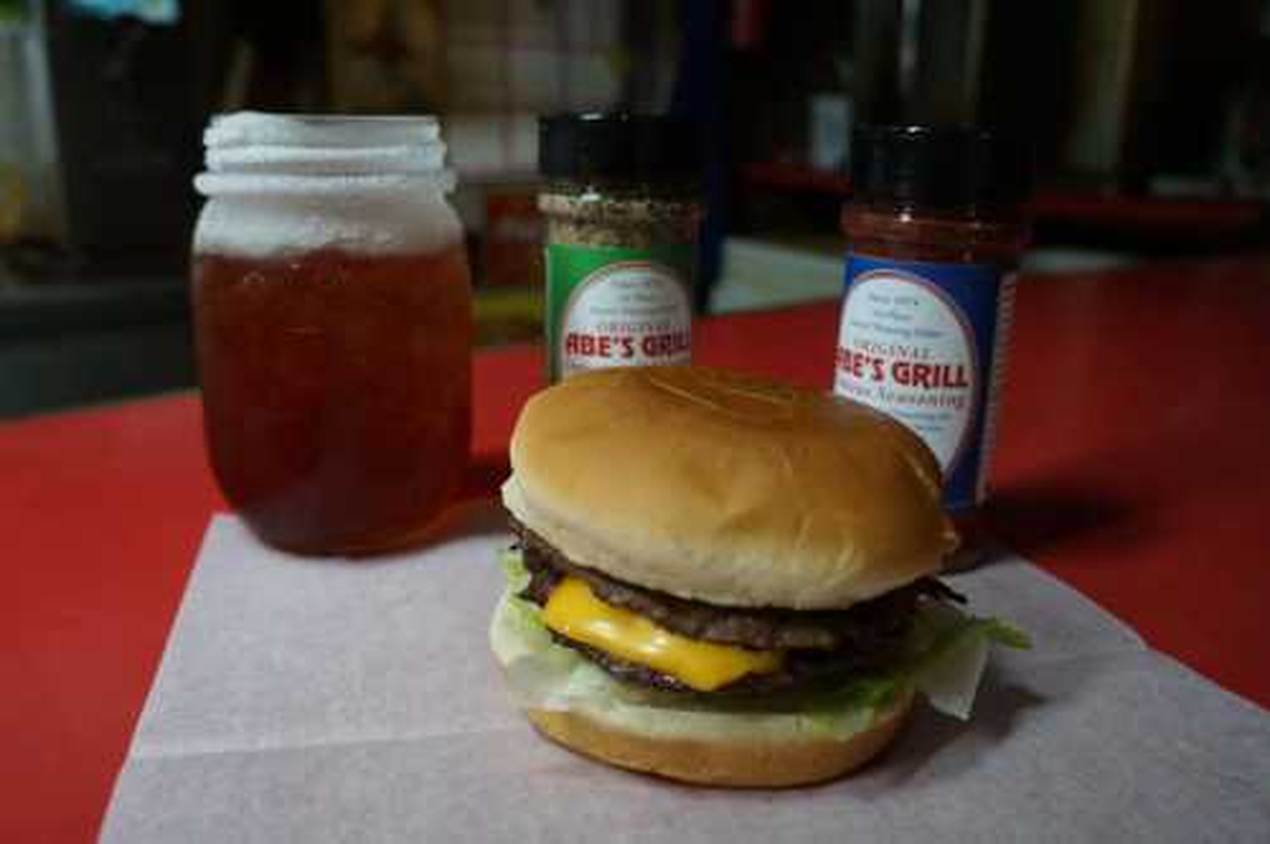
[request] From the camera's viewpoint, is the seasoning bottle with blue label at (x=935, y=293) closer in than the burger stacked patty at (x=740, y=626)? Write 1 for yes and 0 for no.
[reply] 0
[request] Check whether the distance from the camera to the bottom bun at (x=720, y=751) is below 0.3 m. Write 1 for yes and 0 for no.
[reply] 0
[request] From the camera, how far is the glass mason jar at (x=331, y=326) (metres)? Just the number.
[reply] 0.497
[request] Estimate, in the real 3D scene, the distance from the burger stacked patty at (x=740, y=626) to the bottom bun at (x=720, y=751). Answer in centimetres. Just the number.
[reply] 3.2
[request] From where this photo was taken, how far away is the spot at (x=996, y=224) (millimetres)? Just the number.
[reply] 491
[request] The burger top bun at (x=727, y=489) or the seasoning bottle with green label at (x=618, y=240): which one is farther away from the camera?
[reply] seasoning bottle with green label
